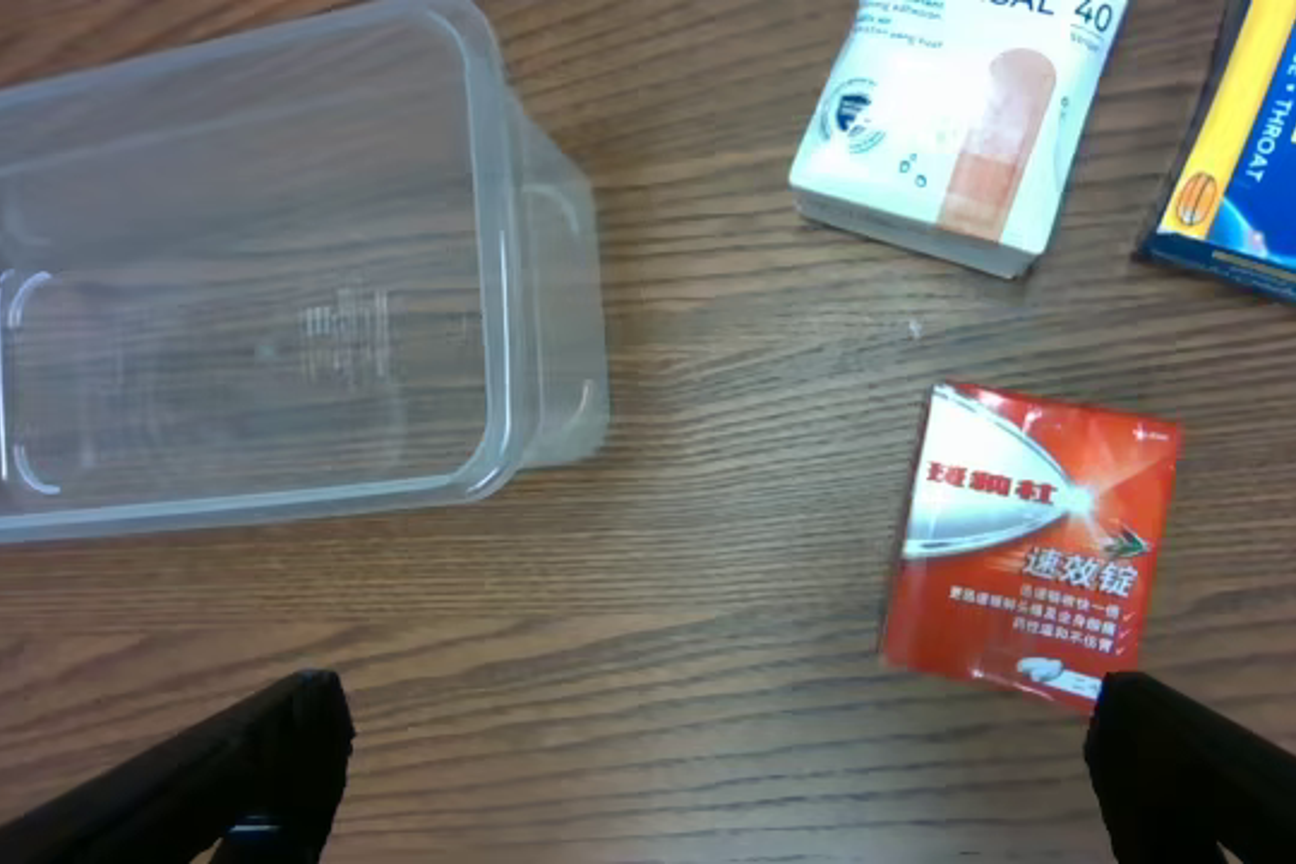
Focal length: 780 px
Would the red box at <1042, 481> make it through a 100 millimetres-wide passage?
Yep
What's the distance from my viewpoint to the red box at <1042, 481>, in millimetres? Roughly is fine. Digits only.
225
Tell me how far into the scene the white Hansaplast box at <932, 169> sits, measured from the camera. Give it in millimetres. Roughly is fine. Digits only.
229
